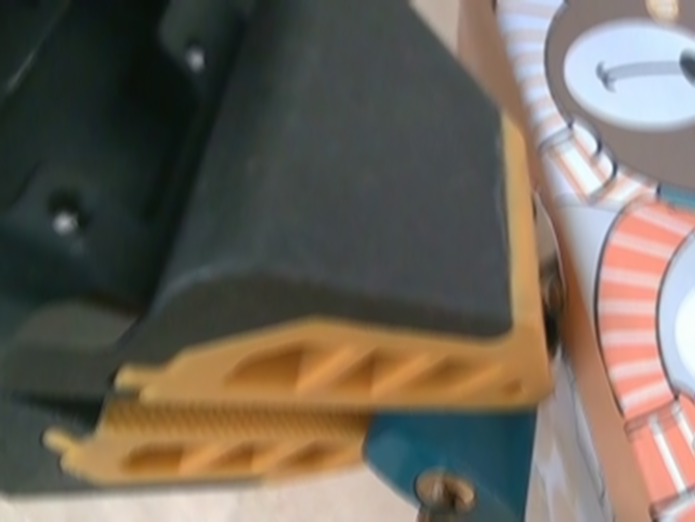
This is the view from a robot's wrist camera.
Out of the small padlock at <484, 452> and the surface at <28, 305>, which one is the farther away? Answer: The small padlock at <484, 452>
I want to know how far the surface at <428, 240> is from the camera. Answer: 70 millimeters
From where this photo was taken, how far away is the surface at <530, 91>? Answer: 135 millimeters
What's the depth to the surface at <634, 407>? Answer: 104 millimeters
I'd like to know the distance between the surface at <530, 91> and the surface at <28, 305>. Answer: 104 millimeters
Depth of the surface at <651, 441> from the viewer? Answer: 101 millimeters
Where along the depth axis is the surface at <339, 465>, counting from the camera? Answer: 109 millimeters
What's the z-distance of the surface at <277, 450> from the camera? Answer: 103 millimeters
